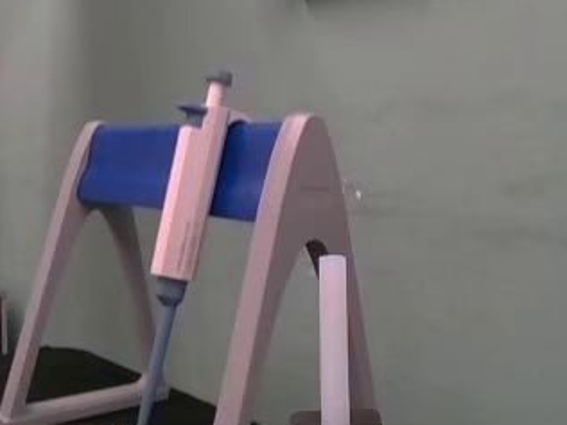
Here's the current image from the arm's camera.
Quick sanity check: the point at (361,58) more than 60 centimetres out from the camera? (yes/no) Yes.
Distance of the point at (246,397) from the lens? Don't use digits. Forty-two centimetres.
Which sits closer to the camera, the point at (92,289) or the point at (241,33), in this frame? The point at (241,33).
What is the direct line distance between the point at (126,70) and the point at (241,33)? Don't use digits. Thirty-four centimetres.
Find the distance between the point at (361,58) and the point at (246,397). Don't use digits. Fifty-seven centimetres.
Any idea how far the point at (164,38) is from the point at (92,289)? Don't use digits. Fifty-seven centimetres.
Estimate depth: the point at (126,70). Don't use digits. One hundred thirty-one centimetres.
